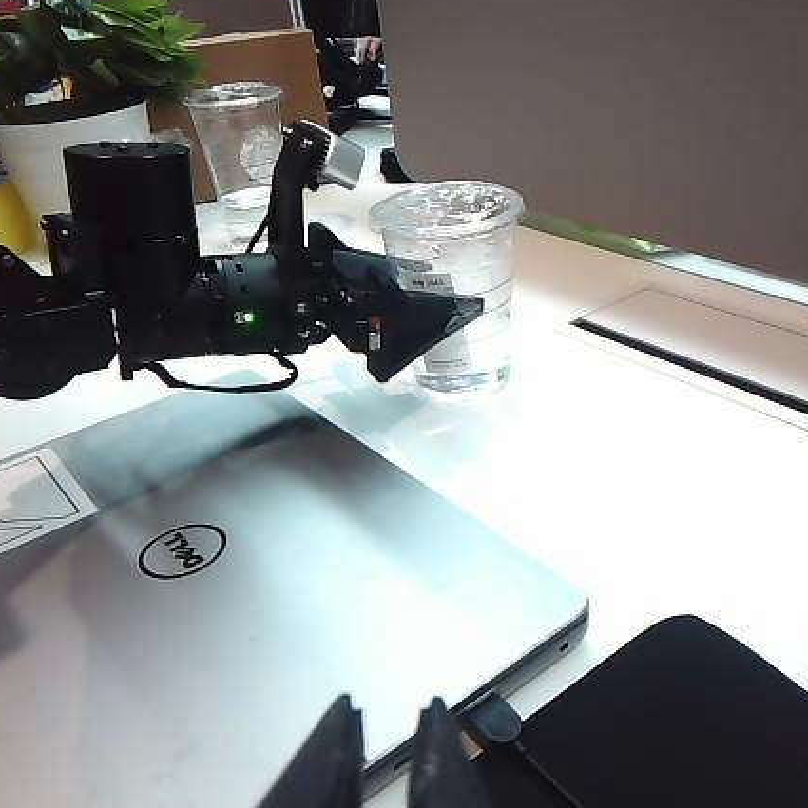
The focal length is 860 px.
In a horizontally flipped copy of this photo, which side would the cup be on compared with the laptop, right or left?
left
In a photo editor, should I drag the laptop right or left to bring it horizontally closer to the cup?
right
